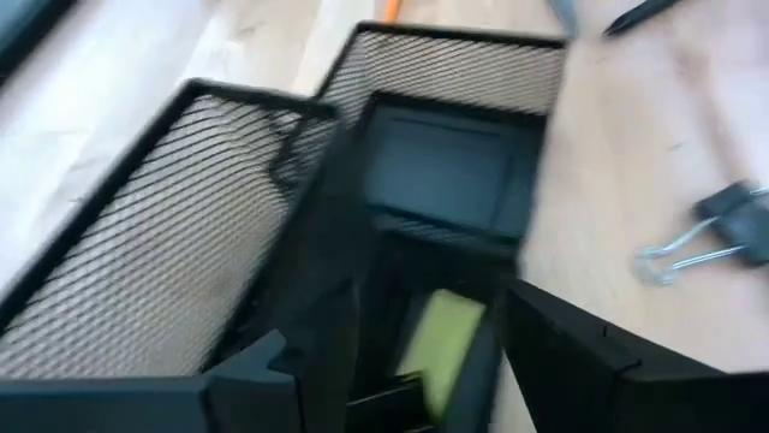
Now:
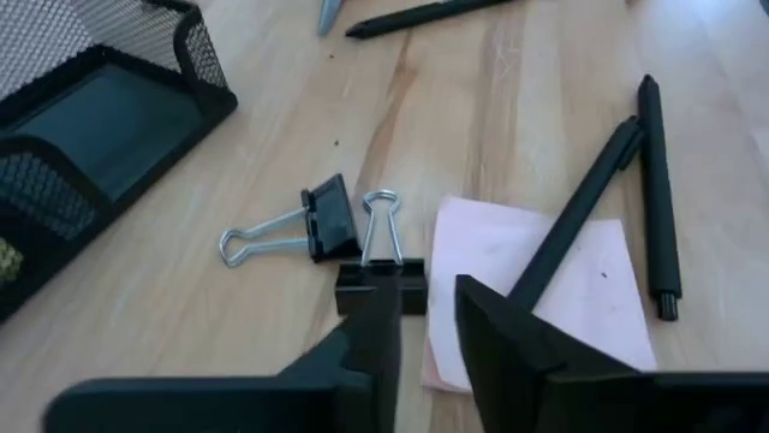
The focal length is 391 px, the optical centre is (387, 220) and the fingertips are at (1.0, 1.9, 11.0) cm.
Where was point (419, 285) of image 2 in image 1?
out of view
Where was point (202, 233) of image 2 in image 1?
[609, 258]
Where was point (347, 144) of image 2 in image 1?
[685, 146]
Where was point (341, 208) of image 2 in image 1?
[761, 213]
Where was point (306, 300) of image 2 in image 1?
[761, 305]
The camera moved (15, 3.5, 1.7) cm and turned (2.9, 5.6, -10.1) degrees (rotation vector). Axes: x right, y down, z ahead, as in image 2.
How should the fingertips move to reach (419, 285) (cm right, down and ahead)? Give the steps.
Match in image 1: out of view, so can't triangulate
Depth ≈ 13.6 cm
Right of the camera = (x - centre x) · depth / focal length = (419 - 387) · 13.6 / 391 = 1.1 cm
Down from the camera = (y - centre y) · depth / focal length = (285 - 220) · 13.6 / 391 = 2.3 cm
Offset = (right, down, depth) - fingertips = (1.1, 2.3, 13.6) - (1.0, 1.9, 11.0) = (0.1, 0.4, 2.6) cm
Is that point where the fingertips would close? no
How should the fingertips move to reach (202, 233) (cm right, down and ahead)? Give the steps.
Match in image 1: (609, 258)
Lens distortion: small
Without the rotation = (609, 258) rotated by (-2.9, -5.6, 10.1) degrees = (552, 309)
Parallax in x = 552 - 202 = 350 px
Pixels from centre = 552 - 387 = 165 px
Depth = (focal length · move right - pixels from centre · move ahead) / parallax = (391 · 15 - 165 · 1.7) / 350 = (5865 - 280.5) / 350 = 5584.5 / 350 = 16.0 cm
Right of the camera = (x - centre x) · depth / focal length = (202 - 387) · 16.0 / 391 = -7.6 cm
Down from the camera = (y - centre y) · depth / focal length = (233 - 220) · 16.0 / 391 = 0.5 cm
Offset = (right, down, depth) - fingertips = (-7.6, 0.5, 16.0) - (1.0, 1.9, 11.0) = (-8.6, -1.4, 5.0) cm
Is that point where the fingertips would close? no
